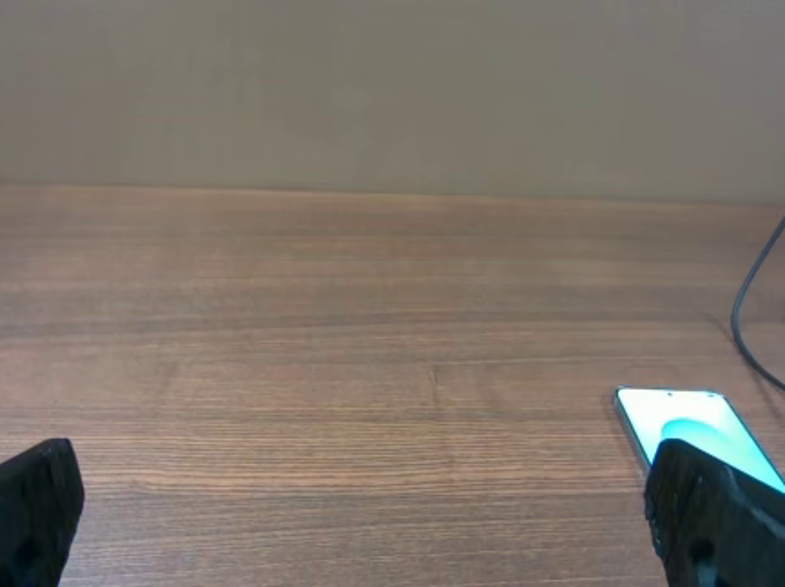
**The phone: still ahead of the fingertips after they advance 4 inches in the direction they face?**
Yes.

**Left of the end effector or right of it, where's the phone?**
Right.

